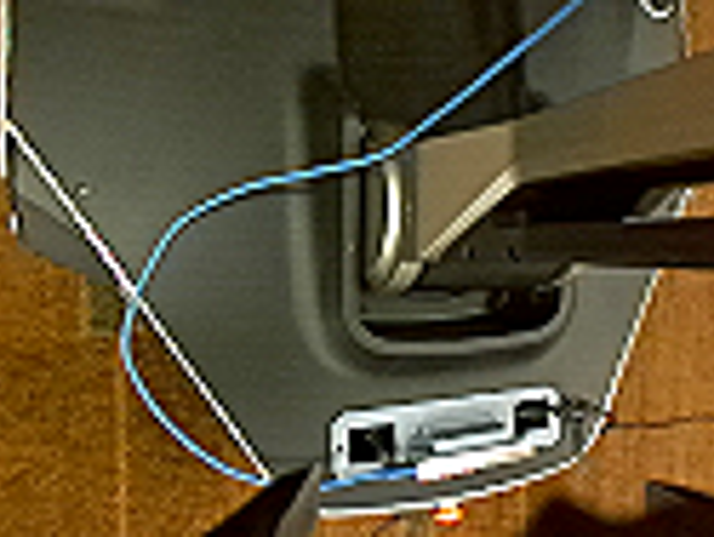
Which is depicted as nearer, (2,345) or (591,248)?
(591,248)

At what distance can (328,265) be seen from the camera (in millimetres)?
384

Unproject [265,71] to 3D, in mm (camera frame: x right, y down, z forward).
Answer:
(-67, -147, 390)

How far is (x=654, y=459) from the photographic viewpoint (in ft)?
3.212

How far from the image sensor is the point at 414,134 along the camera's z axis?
1.068 feet

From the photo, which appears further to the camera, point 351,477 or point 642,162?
point 351,477

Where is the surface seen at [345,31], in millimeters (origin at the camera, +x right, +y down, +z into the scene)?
(-9, -203, 444)

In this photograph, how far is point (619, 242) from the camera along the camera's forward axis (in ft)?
0.647

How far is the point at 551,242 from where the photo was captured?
0.762 ft

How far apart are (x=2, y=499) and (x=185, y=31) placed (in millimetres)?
580

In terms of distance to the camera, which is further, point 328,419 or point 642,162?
point 328,419

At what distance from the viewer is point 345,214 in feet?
1.193

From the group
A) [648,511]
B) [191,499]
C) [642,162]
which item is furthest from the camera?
[191,499]

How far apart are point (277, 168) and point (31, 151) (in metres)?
0.155

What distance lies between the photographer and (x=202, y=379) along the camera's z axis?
36.8 centimetres

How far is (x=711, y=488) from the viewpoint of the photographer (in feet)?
3.404

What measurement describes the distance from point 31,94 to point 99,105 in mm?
39

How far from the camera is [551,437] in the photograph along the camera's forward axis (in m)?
0.464

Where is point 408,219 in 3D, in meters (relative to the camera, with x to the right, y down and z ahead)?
(0.033, -0.030, 0.323)

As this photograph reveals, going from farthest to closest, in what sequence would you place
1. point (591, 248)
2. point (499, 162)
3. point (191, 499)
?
point (191, 499) → point (499, 162) → point (591, 248)

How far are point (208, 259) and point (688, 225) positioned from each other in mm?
293

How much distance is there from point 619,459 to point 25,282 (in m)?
1.007

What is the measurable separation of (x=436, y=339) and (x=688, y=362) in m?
0.846
